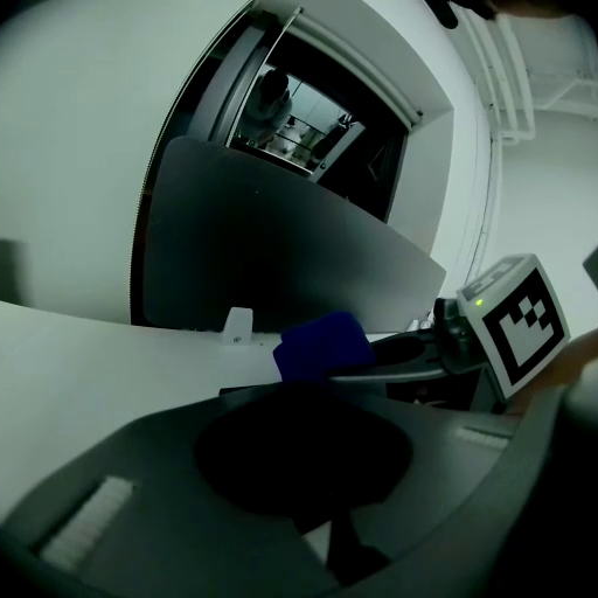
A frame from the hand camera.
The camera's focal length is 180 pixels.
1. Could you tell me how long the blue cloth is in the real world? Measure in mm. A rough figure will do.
87 mm
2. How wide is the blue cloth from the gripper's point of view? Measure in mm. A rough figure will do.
46 mm
